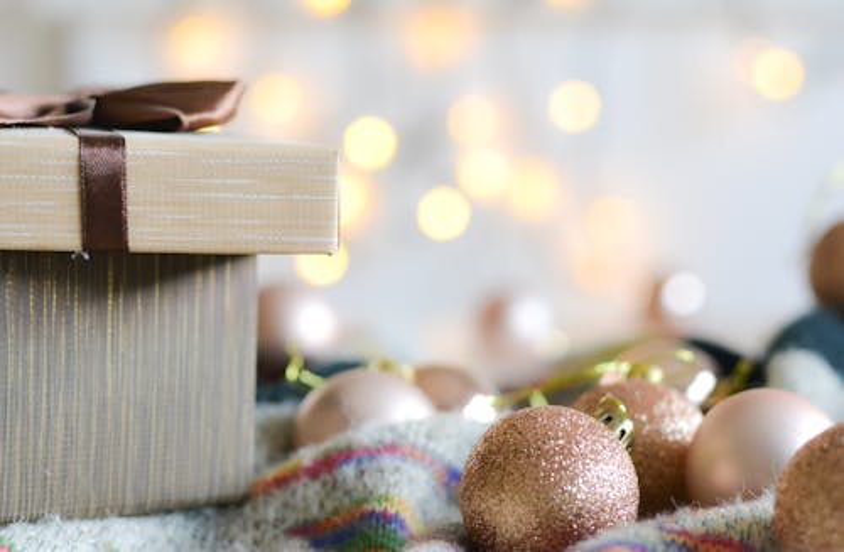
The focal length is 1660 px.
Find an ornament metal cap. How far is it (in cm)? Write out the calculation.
Location: (615, 417)
Opposite edges: (601, 397), (632, 444)
Size in pixels = √((632 − 601)² + (444 − 397)²) = 56 px
Physical size ≈ 1.8 cm
Depth = focal length × physical size ÷ size in pixels = 1660 × 1.8 ÷ 56 = 53.4 cm
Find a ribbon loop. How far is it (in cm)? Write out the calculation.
Location: (167, 107)
Opposite edges: (93, 113), (238, 100)
Size in pixels = √((238 − 93)² + (113 − 100)²) = 146 px
Physical size ≈ 4.8 cm
Depth = focal length × physical size ÷ size in pixels = 1660 × 4.8 ÷ 146 = 54.6 cm
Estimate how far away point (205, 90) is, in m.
0.561
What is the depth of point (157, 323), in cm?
53.0
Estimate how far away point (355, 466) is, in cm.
54.6
